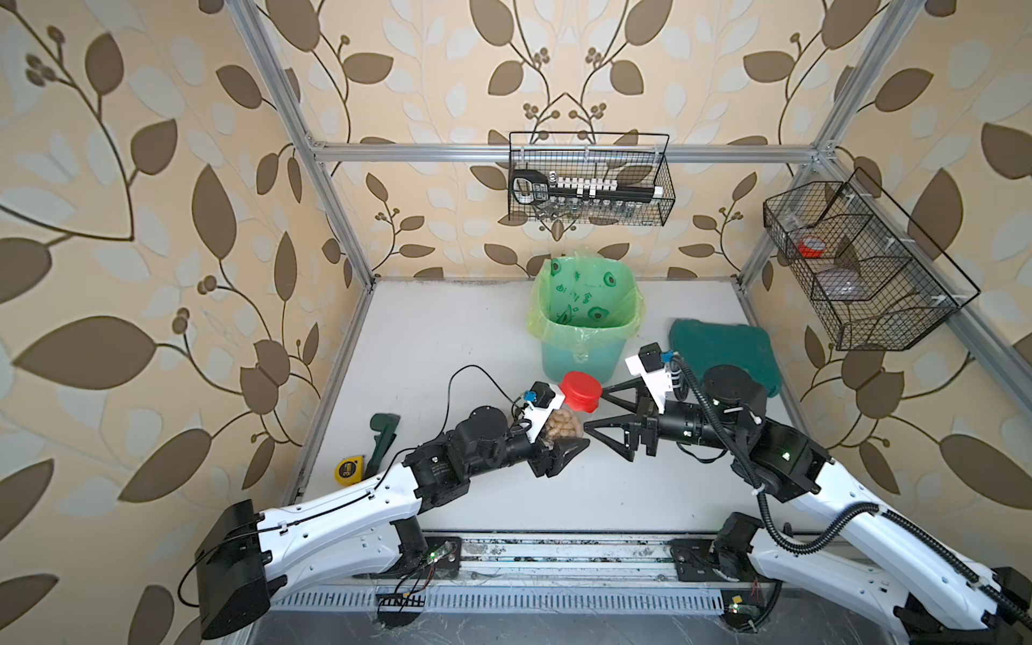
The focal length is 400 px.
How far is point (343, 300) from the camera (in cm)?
108.9
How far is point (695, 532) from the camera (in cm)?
79.0
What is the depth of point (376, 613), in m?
0.703
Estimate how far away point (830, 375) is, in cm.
91.6
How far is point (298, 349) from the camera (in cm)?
92.7
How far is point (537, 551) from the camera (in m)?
0.764
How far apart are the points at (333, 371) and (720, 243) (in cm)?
115.8
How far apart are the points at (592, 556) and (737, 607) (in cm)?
27.0
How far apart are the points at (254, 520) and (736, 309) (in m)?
1.190
